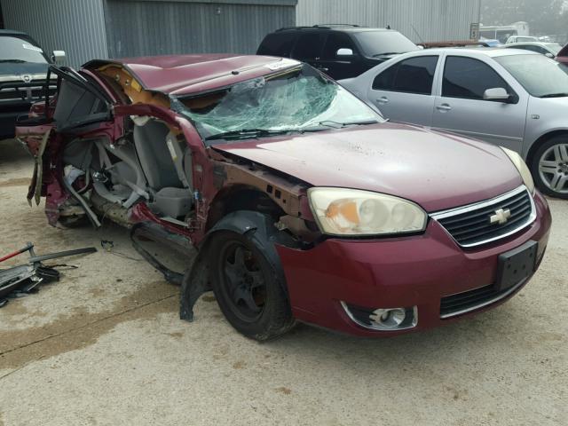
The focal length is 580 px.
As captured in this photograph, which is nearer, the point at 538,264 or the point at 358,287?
the point at 358,287

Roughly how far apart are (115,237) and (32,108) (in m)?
1.70

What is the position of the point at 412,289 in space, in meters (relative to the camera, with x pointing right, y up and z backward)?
(0.58, -0.35, -2.62)

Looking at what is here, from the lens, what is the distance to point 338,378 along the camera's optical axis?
291 centimetres

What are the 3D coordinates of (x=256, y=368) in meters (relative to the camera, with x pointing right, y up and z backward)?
(-0.14, -0.81, -3.00)

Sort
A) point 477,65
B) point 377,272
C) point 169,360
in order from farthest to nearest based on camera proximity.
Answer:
1. point 477,65
2. point 169,360
3. point 377,272

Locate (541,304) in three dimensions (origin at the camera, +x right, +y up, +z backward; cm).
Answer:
(162, -58, -362)

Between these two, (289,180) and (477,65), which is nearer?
(289,180)

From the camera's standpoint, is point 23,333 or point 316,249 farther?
point 23,333

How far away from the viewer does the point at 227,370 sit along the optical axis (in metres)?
2.99

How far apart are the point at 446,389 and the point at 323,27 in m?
9.11

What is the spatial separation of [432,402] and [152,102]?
8.29ft

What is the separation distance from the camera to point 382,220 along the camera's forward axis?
106 inches

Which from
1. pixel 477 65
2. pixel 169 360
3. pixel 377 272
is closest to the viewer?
pixel 377 272

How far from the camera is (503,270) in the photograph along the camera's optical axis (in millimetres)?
2811

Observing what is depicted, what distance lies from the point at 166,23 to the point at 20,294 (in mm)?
10550

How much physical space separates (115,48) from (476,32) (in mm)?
16196

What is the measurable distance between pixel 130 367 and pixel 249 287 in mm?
765

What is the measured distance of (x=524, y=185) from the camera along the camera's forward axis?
3.29 meters

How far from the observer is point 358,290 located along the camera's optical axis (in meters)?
2.62

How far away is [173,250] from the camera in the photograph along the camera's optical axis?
3.83m

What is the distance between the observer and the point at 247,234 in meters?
2.99

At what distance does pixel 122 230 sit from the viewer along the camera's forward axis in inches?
211
